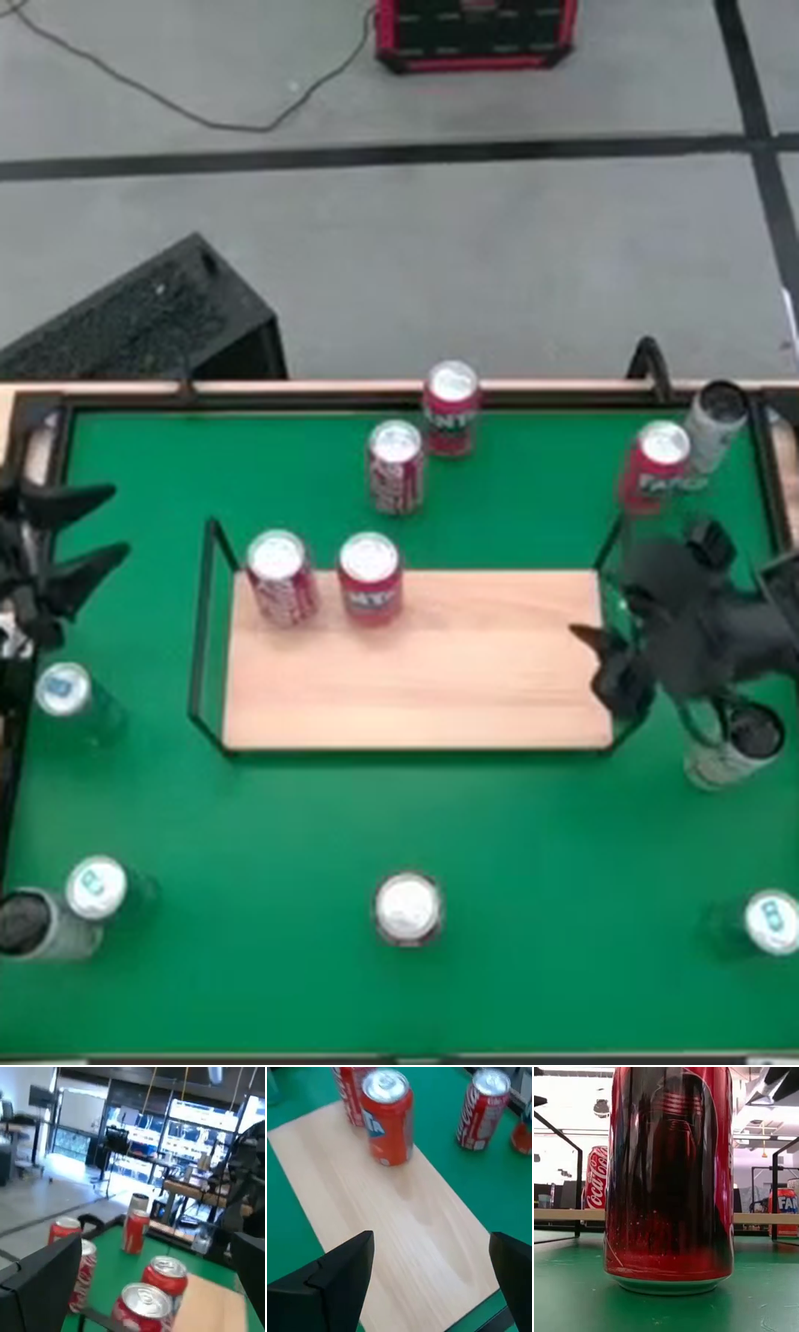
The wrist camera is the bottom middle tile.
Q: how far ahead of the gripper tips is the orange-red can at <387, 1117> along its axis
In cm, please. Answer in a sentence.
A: Looking down the gripper's axis, the fingertips are behind the orange-red can at <387, 1117> by 19.7cm.
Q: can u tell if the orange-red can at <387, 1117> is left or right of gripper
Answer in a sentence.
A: In this image, the orange-red can at <387, 1117> sits on the gripper's left.
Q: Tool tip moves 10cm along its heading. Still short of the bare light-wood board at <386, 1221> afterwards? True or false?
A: true
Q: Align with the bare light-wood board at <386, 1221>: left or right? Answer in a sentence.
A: The bare light-wood board at <386, 1221> lies to the gripper's left.
